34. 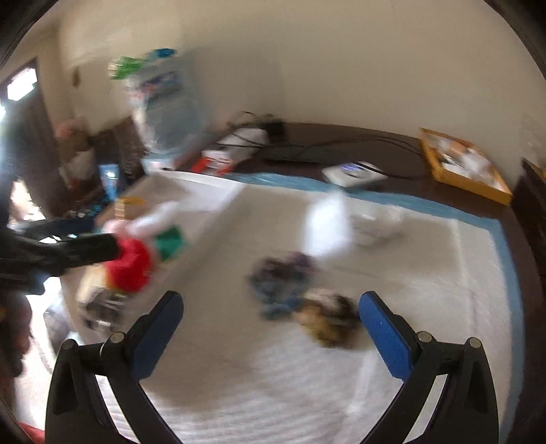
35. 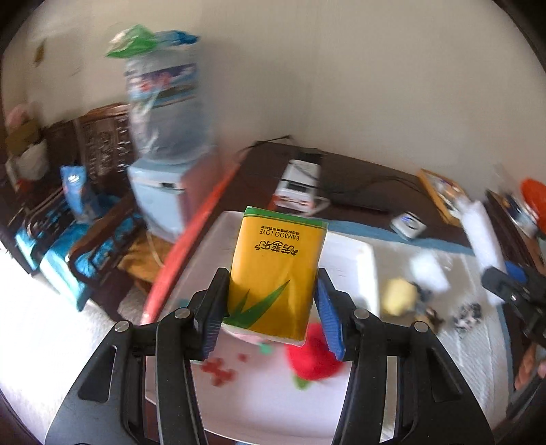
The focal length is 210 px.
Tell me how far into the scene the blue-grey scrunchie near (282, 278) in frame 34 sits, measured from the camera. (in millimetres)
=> 198
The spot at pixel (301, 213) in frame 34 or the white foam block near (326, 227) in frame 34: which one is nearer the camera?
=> white foam block near (326, 227) in frame 34
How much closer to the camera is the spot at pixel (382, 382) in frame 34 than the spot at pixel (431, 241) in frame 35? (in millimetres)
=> 261
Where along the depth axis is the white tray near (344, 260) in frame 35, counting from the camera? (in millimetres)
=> 337
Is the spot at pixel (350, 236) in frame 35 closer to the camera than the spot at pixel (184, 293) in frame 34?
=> no
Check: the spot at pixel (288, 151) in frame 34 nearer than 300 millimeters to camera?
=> no
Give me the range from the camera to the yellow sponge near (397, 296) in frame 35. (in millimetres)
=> 236
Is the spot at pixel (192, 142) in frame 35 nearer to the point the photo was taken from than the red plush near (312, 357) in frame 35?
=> no
